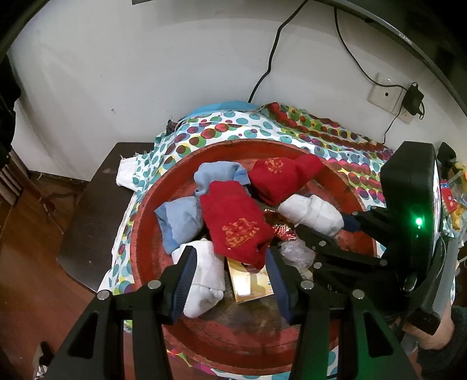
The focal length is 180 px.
> Is the red sock @ (240, 232)'s width under 3.3 in?
yes
> From the camera, how far is the red sock @ (240, 232)? Use inches.
6.2
> How far does the red foil wrapper @ (282, 227) lie from the point of view of this shot? Use inches.
8.0
> how long is the red sock @ (240, 232) actually, not in the image
Use inches.
4.1
> Range to the round red tray @ (247, 338)? Use inches.
6.5
> How much distance lies between the red foil wrapper @ (282, 227) and the red sock @ (240, 232), point to point? Use inches.
2.7
